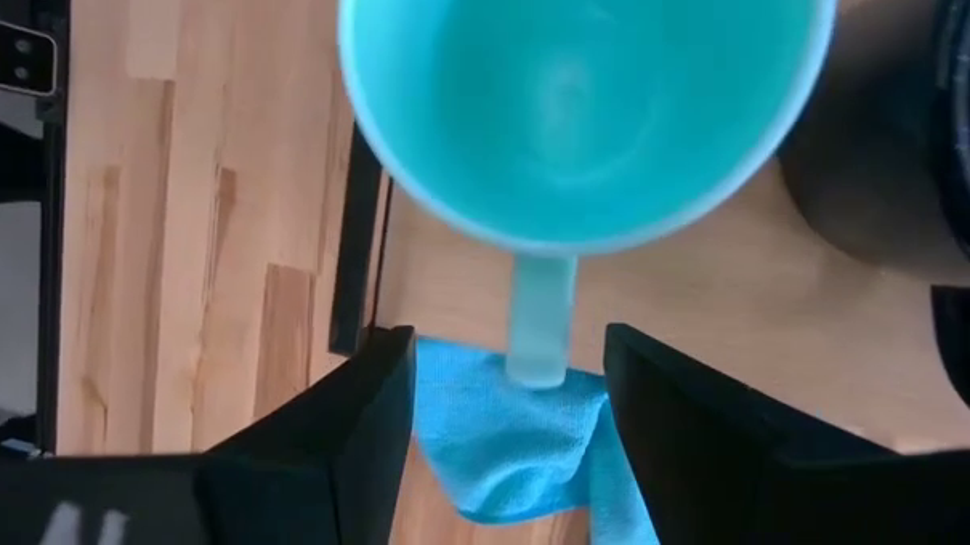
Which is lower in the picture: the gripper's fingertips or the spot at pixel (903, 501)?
the spot at pixel (903, 501)
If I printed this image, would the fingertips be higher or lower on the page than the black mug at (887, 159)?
lower
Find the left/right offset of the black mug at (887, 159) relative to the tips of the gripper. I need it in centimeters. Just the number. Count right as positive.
+8.0
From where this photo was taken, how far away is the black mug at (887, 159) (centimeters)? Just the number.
11.1
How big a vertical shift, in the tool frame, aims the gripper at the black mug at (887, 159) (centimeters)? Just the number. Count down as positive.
-3.6
